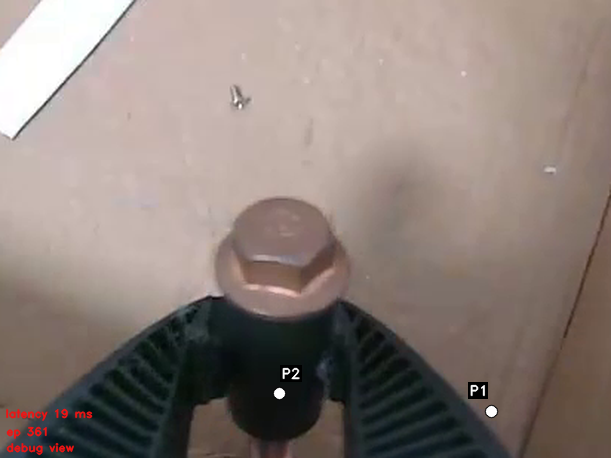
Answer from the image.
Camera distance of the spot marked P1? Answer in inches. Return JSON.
{"value_in": 6.4}
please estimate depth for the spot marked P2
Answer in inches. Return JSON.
{"value_in": 4.8}
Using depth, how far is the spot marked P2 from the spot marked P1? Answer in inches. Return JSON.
{"value_in": 2.5}
